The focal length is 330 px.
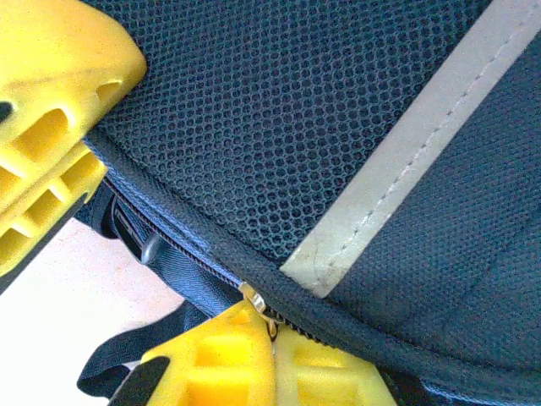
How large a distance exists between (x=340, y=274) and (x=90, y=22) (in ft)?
0.251

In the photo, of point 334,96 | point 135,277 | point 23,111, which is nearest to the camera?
point 23,111

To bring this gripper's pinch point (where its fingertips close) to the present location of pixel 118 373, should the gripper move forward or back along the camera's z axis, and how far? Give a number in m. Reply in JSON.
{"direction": "forward", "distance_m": 0.120}

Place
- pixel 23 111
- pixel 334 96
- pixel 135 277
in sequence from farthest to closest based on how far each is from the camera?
1. pixel 135 277
2. pixel 334 96
3. pixel 23 111

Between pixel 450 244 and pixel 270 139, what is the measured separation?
0.048 m

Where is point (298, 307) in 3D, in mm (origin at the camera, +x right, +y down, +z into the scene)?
(6, 21, 68)

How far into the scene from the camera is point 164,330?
20.9 centimetres

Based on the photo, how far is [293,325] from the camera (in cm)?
7.4

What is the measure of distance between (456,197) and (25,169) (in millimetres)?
91

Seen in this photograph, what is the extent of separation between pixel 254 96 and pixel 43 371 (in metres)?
0.260

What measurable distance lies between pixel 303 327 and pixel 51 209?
0.065 m

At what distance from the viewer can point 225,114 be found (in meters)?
0.078

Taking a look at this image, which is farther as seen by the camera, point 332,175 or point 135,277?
point 135,277

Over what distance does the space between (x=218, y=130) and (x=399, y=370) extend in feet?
0.202

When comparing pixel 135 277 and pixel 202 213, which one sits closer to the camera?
pixel 202 213

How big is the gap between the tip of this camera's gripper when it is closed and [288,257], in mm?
31

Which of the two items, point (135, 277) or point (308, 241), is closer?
point (308, 241)

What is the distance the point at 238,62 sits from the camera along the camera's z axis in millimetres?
79

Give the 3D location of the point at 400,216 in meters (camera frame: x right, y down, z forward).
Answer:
(0.029, 0.003, 0.074)

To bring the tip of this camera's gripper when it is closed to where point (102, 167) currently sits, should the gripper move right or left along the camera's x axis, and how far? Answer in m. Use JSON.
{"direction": "left", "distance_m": 0.046}

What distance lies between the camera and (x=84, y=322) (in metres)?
0.224

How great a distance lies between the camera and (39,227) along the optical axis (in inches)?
3.04

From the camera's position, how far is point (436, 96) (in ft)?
0.243

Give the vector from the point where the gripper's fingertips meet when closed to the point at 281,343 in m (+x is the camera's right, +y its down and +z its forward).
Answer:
(0.001, -0.004, -0.024)

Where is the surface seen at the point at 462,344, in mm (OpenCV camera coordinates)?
(44, 32, 75)

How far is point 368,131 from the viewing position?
75 mm

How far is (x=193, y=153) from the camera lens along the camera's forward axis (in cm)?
7.6
